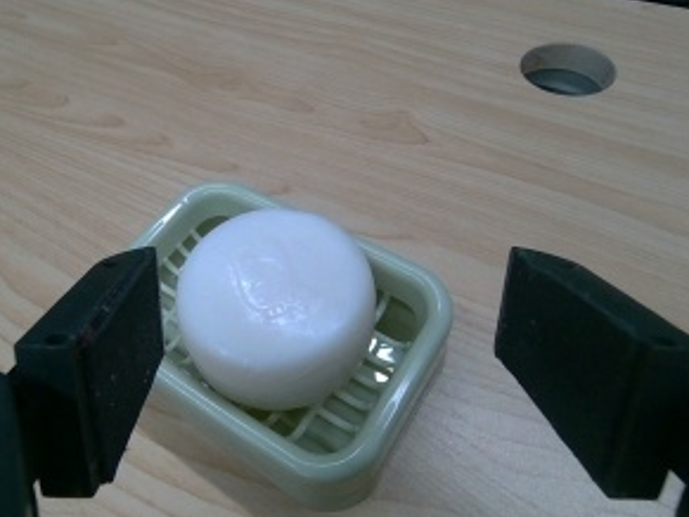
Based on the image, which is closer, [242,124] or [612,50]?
[242,124]

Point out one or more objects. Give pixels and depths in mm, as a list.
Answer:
- pale green slotted plastic dish (380,442): 153 mm

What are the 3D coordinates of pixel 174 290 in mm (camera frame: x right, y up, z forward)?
(-70, -13, 203)

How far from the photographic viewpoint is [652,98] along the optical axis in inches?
11.34

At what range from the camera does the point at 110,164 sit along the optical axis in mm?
272

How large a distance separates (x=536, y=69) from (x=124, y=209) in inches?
10.11

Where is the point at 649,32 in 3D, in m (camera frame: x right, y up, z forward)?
(0.178, 0.133, 0.324)

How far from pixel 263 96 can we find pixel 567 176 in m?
0.169

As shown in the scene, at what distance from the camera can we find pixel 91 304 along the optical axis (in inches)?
2.90

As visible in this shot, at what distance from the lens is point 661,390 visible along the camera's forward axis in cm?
7.3

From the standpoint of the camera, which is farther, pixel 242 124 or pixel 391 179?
pixel 242 124

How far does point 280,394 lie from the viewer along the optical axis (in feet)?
0.505

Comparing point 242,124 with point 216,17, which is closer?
point 242,124

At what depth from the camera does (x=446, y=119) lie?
28.3 centimetres

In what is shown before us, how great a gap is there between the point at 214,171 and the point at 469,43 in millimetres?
177

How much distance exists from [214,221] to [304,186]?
0.186 ft

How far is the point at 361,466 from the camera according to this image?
149mm

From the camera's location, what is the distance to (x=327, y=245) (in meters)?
0.169
